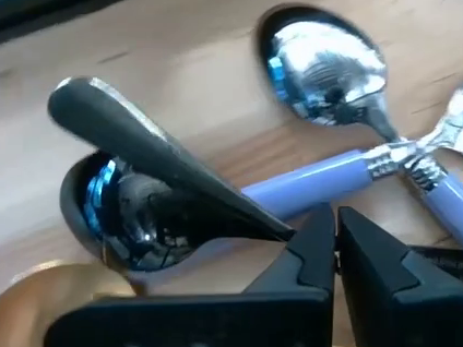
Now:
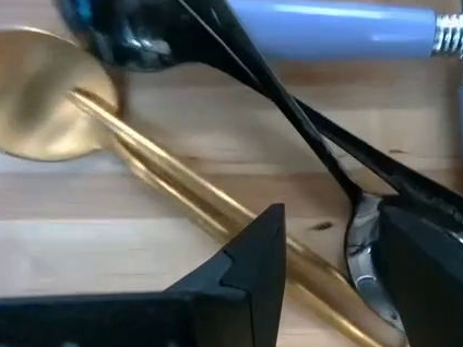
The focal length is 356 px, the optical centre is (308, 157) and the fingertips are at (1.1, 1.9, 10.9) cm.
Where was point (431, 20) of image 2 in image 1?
[360, 156]
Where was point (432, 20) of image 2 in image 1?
[360, 155]
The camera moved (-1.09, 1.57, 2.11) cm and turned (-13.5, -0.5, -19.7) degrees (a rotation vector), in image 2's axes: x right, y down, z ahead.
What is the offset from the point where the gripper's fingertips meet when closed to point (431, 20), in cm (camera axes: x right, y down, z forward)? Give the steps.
Match in image 1: (360, 156)
Lens distortion: small
With the camera's turn undone = (360, 156) rotated by (13.5, 0.5, 19.7) degrees = (376, 91)
Parallax in y = 91 - 20 = 71 px
Pixels from centre = 91 - 157 = -66 px
Depth = (focal length * move down - pixels from centre * move ahead) / parallax = (356 * 1.57 - (-66) * 2.11) / 71 = (558.92 - (-139.26)) / 71 = 698.18 / 71 = 9.8 cm
Right of the camera = (x - centre x) * depth / focal length = (431 - 308) * 9.8 / 356 = 3.4 cm
Down from the camera = (y - centre y) * depth / focal length = (20 - 157) * 9.8 / 356 = -3.8 cm
From the fingertips = (right, down, depth) - fingertips = (3.4, -3.8, 9.8) - (1.1, 1.9, 10.9) = (2.3, -5.7, -1.1) cm
Is that point where the fingertips would close? no
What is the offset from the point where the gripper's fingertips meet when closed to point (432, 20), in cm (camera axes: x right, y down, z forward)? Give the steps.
Match in image 1: (360, 155)
Lens distortion: small
With the camera's turn undone = (360, 155) rotated by (13.5, 0.5, 19.7) degrees = (377, 90)
Parallax in y = 90 - 20 = 70 px
Pixels from centre = 90 - 157 = -67 px
Depth = (focal length * move down - pixels from centre * move ahead) / parallax = (356 * 1.57 - (-67) * 2.11) / 70 = (558.92 - (-141.37)) / 70 = 700.29 / 70 = 10.0 cm
Right of the camera = (x - centre x) * depth / focal length = (432 - 308) * 10.0 / 356 = 3.5 cm
Down from the camera = (y - centre y) * depth / focal length = (20 - 157) * 10.0 / 356 = -3.8 cm
From the fingertips = (right, down, depth) - fingertips = (3.5, -3.8, 10.0) - (1.1, 1.9, 10.9) = (2.4, -5.7, -0.9) cm
Is that point where the fingertips would close? no
